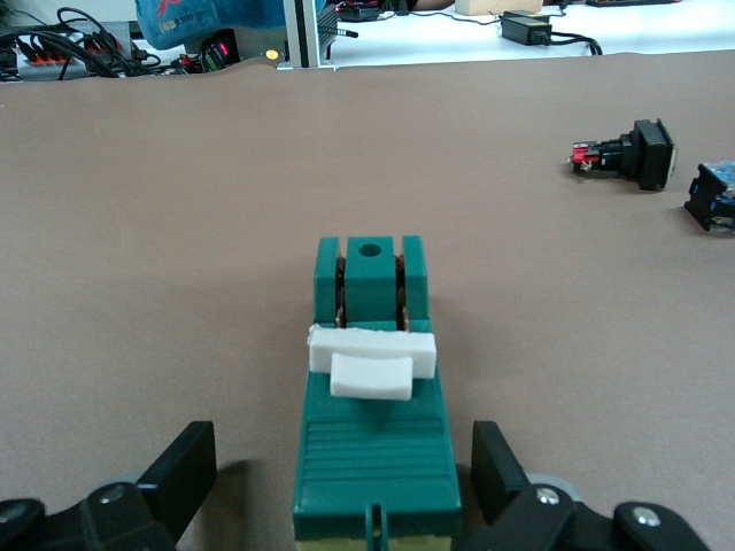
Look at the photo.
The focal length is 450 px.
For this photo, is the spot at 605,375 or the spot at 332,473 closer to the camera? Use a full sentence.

Looking at the spot at 605,375 and the spot at 332,473, what sits nearer the lens is the spot at 332,473.

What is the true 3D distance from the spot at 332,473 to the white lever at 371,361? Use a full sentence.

Measured point to point, the spot at 332,473 and the white lever at 371,361 are 3.1 centimeters apart.

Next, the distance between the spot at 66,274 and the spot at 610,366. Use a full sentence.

A string stretched from the spot at 66,274 to the spot at 610,366 would measure 27.6 centimeters.

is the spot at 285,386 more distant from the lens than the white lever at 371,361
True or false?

True.

